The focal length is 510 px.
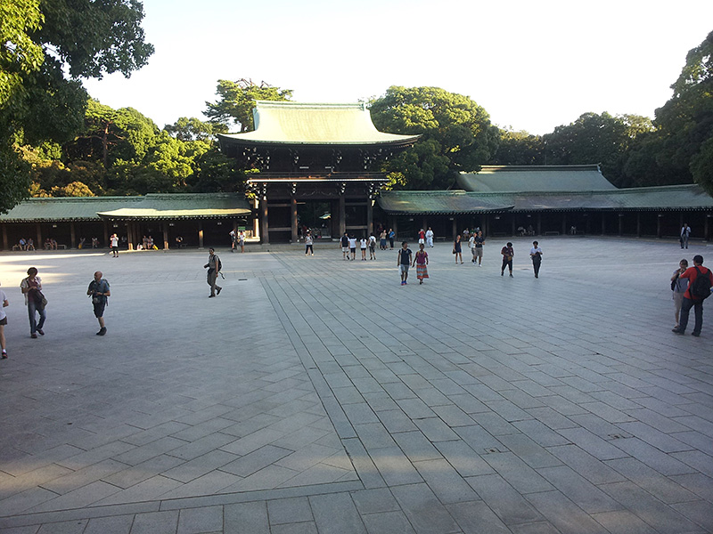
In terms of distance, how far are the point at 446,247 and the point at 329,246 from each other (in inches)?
326

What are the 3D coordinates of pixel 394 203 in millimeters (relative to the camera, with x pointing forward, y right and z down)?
(41750, 3072, -5168)

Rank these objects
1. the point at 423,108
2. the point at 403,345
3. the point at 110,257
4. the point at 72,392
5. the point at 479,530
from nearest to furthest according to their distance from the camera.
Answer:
1. the point at 479,530
2. the point at 72,392
3. the point at 403,345
4. the point at 110,257
5. the point at 423,108

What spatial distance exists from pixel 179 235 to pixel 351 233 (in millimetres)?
13261

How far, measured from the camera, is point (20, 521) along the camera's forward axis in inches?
159

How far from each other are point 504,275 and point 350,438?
15.1 meters

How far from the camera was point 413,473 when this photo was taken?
15.3 ft

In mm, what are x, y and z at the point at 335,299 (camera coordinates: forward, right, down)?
(14625, -595, 924)

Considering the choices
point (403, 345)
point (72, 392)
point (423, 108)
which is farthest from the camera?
point (423, 108)

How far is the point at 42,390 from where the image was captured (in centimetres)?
721

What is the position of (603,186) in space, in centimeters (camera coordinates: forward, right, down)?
(5134, 2467, -804)

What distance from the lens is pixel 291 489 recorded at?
14.6 ft

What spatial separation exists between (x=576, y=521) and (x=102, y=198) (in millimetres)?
42550

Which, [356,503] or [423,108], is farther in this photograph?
[423,108]

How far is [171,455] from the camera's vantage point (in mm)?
5152

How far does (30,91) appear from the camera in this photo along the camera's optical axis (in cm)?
814

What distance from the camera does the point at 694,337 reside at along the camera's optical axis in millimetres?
9508

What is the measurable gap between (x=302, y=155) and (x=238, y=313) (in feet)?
88.4

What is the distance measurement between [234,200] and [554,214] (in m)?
28.4

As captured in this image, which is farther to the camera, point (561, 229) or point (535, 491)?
point (561, 229)

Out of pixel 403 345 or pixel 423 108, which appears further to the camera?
pixel 423 108

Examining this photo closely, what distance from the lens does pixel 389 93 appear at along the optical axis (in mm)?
50531

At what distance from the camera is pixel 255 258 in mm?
29672
